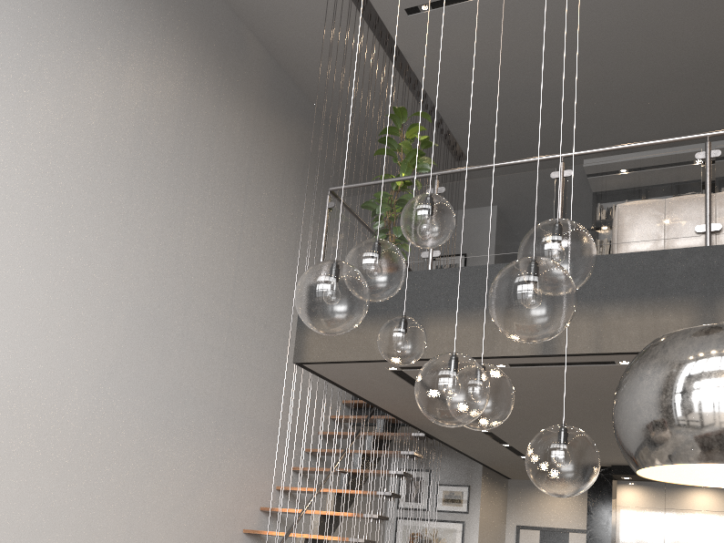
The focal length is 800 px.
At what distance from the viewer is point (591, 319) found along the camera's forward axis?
469 cm

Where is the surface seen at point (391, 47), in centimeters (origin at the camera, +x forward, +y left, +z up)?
(767, -26, 200)

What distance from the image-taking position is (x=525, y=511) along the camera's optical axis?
10043mm

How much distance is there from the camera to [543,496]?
10034mm

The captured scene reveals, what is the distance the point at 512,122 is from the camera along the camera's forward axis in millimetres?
8648

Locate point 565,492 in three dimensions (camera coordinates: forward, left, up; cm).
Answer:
(250, -65, -70)

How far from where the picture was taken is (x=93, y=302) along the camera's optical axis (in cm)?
540

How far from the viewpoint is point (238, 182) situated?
23.6 feet

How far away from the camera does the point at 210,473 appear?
21.0 ft

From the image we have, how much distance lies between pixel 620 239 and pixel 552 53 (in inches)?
126

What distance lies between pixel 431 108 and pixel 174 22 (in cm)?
294

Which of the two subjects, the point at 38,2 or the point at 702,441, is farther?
the point at 38,2

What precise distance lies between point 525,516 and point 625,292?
6.17 meters

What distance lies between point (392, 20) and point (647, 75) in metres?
2.41

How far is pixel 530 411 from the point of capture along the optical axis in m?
6.23

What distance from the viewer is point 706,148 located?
4.87 meters

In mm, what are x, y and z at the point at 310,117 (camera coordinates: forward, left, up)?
(8536, 541, 1563)

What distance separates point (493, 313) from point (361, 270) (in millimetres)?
647

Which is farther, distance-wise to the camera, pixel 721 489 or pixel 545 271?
pixel 721 489

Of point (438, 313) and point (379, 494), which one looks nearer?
point (438, 313)

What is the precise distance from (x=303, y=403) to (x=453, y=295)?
323 cm

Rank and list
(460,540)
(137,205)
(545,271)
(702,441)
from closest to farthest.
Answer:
(702,441)
(545,271)
(137,205)
(460,540)

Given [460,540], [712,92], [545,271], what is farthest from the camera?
[460,540]
